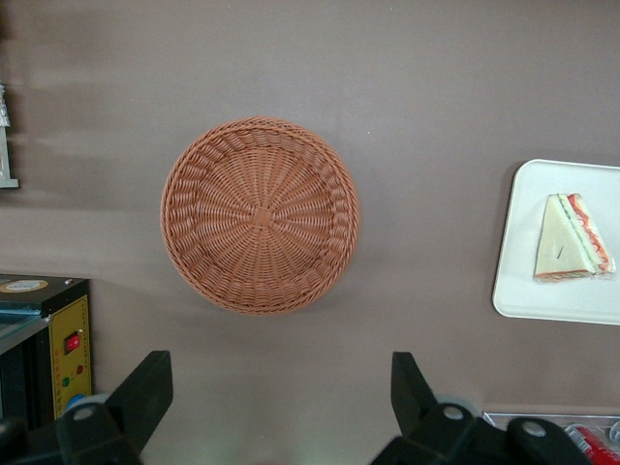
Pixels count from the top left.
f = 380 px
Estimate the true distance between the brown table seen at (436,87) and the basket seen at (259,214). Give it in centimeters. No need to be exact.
34 centimeters.
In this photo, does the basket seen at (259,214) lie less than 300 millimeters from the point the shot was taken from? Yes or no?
No.
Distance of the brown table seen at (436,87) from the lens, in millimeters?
584 millimeters.
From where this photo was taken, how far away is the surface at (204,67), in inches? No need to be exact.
22 inches.
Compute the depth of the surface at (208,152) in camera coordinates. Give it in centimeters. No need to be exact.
56 centimeters.
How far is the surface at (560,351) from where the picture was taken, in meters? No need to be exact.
0.66 meters.
